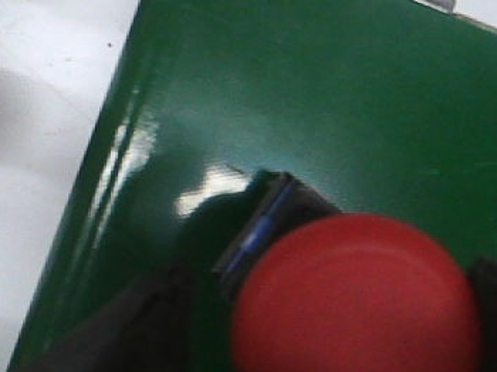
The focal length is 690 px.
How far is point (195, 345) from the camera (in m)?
0.173
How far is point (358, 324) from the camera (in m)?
0.112
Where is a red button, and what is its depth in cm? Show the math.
Location: (357, 337)
Edges: (232, 341), (479, 341)
Apparent span = 479 - 232 = 247 px
Physical span: about 4.1 cm
Distance = focal length * physical span / apparent span = 690 * 4.1 / 247 = 11.5 cm
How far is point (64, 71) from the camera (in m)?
0.235
